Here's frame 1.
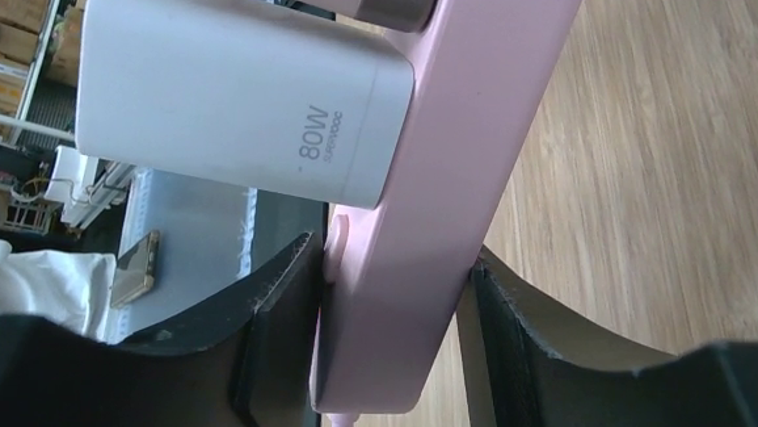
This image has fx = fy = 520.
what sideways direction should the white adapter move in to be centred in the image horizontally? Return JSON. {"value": "right"}
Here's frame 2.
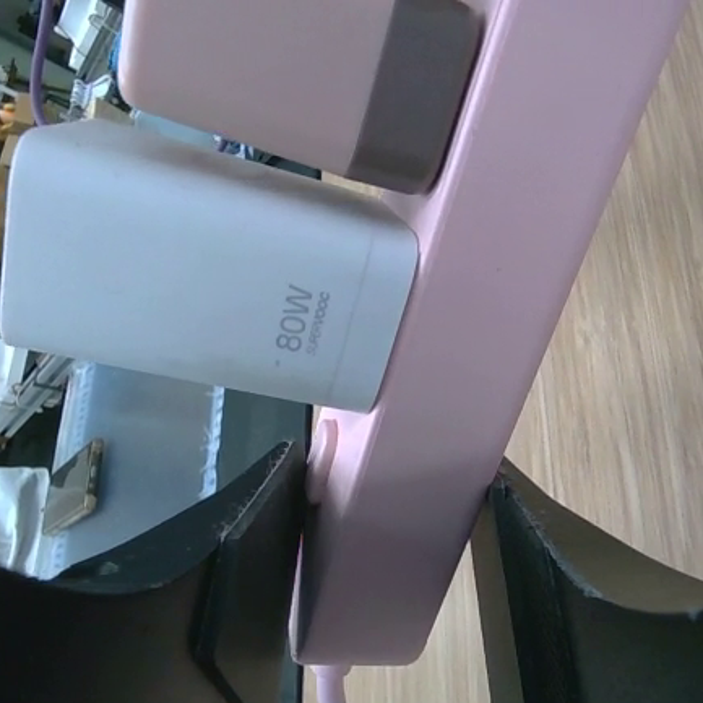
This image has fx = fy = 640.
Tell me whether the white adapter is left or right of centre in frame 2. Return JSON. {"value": "left"}
